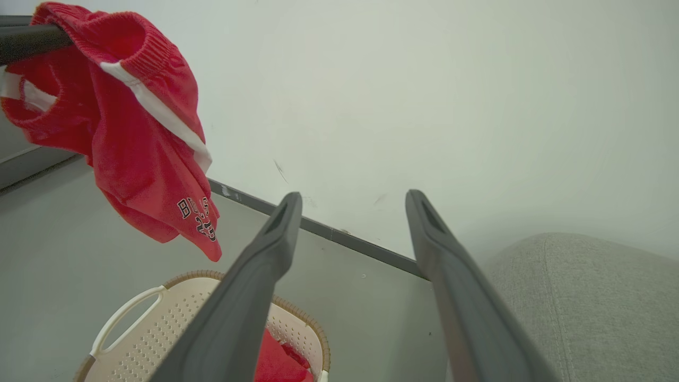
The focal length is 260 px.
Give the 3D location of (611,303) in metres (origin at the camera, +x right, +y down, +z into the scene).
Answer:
(0.238, 0.101, 0.223)

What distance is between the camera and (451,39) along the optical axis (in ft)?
1.13

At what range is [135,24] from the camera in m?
0.16

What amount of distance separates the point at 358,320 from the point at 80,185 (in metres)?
0.90

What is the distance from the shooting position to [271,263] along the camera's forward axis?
3.17 inches

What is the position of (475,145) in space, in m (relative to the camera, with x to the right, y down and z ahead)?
(0.205, -0.066, 0.405)

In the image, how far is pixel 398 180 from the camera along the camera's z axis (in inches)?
19.71

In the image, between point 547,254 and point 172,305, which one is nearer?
point 547,254

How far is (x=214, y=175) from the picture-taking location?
76.2cm

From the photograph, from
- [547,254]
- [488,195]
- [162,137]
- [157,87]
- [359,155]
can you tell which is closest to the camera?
[157,87]

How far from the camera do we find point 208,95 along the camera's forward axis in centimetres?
60.0

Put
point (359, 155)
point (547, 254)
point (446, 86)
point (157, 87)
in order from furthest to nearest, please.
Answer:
point (359, 155) → point (446, 86) → point (547, 254) → point (157, 87)

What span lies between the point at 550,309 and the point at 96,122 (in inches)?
16.68

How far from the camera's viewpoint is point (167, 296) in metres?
0.40

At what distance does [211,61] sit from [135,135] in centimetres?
41.6

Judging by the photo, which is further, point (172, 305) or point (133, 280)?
point (133, 280)

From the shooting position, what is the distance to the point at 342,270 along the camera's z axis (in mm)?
627

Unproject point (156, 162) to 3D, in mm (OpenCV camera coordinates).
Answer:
(-156, -22, 220)

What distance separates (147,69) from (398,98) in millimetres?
340

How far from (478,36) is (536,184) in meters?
0.23

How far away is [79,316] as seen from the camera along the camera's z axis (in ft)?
1.59

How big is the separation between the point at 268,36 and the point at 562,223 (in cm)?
57.5
